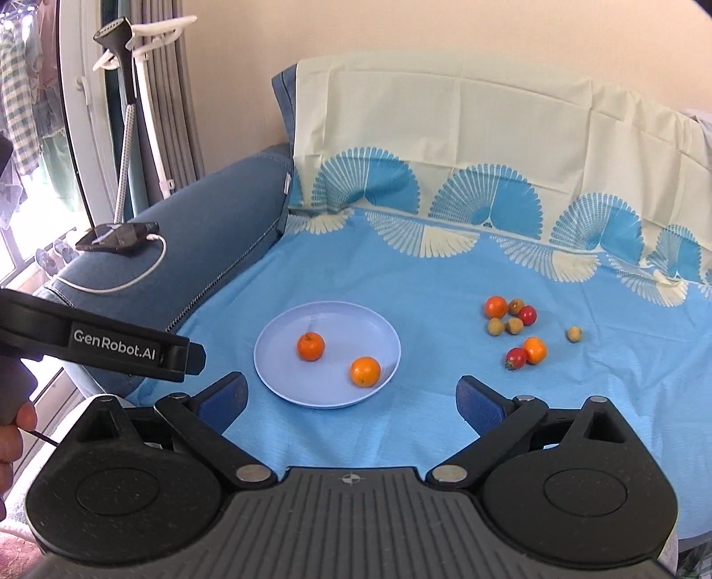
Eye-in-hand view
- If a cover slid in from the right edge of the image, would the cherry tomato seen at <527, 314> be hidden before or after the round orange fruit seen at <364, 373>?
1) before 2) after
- 1
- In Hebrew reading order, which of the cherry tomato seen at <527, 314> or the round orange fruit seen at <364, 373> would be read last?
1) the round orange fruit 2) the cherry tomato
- 1
